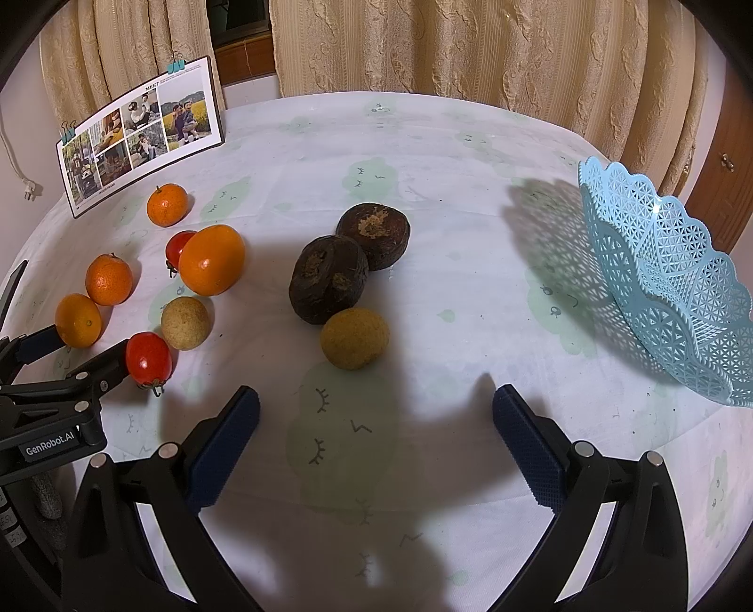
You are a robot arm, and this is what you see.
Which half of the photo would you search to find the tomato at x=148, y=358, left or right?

left

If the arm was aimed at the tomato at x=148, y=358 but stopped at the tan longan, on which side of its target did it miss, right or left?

right

